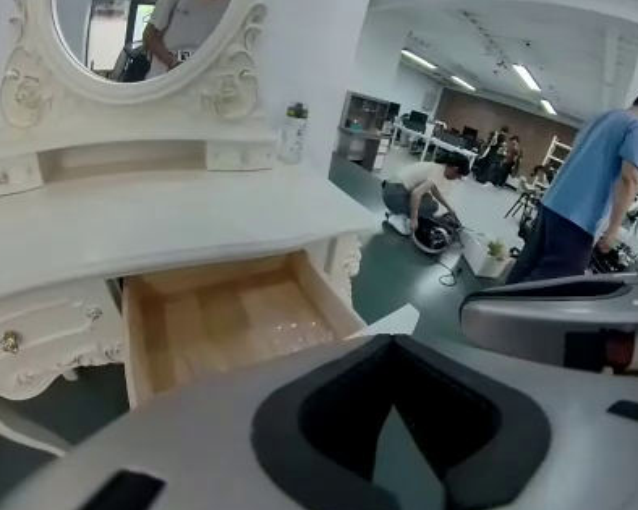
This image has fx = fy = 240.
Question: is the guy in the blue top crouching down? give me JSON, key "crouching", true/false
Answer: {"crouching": false}

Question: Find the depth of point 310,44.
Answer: approx. 57.6 centimeters

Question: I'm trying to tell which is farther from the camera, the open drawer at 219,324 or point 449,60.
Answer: point 449,60

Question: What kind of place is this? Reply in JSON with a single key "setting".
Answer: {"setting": "large open indoor room, like an office or lab"}

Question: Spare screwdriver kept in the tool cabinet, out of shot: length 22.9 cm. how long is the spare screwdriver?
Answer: The spare screwdriver is 22.9 cm long.

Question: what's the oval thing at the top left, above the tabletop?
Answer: a mirror in an ornate white frame

